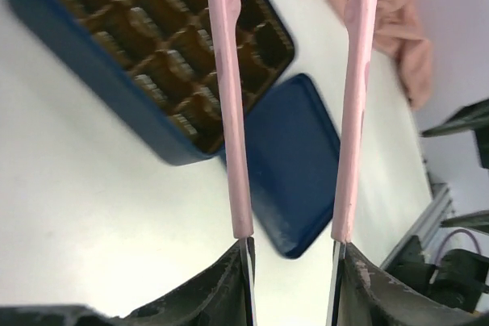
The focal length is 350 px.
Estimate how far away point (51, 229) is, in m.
0.259
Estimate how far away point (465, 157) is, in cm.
76.3
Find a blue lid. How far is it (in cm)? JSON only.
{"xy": [290, 134], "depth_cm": 44.6}
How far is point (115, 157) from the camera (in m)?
0.294
